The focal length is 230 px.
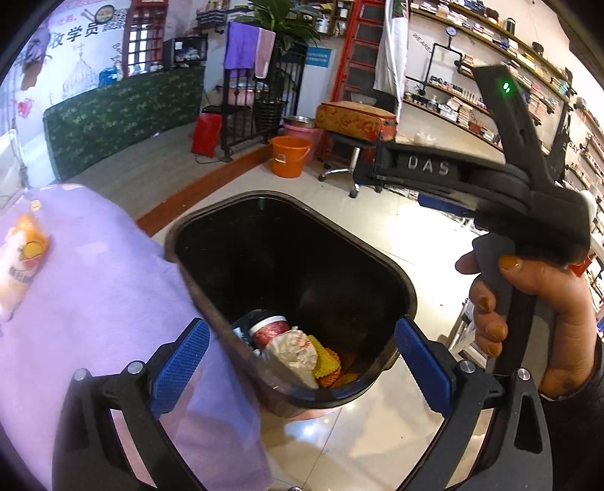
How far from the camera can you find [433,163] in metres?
0.092

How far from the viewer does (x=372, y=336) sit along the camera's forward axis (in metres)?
0.316

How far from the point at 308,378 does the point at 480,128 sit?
2123mm

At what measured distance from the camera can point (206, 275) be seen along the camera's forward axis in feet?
1.140

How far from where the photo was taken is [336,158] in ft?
6.243

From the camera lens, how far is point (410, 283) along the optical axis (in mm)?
249

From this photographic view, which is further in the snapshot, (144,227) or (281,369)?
(144,227)

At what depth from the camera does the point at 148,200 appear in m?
1.054

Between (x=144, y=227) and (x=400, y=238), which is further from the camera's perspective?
(x=400, y=238)

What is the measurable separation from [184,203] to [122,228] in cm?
116.4

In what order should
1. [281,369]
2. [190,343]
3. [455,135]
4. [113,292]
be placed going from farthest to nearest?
1. [455,135]
2. [281,369]
3. [113,292]
4. [190,343]

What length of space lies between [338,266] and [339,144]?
178.8 cm

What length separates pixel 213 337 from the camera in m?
0.177

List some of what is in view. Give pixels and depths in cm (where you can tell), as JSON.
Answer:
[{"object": "purple cloth", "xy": [94, 301]}, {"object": "orange bucket", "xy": [288, 156], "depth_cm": 154.0}, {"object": "orange drink bottle", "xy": [22, 261]}, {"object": "black trash bin", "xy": [377, 272], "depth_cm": 28.0}, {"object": "crumpled paper wrapper", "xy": [293, 353], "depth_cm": 33.4}, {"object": "white lid", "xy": [267, 322], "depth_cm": 42.7}]

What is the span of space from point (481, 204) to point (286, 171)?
5.453 ft

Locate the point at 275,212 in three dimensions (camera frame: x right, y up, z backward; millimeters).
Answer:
(-44, 65, -358)

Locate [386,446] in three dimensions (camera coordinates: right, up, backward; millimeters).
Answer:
(261, -604, -507)

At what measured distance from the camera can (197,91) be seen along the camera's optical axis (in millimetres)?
2055
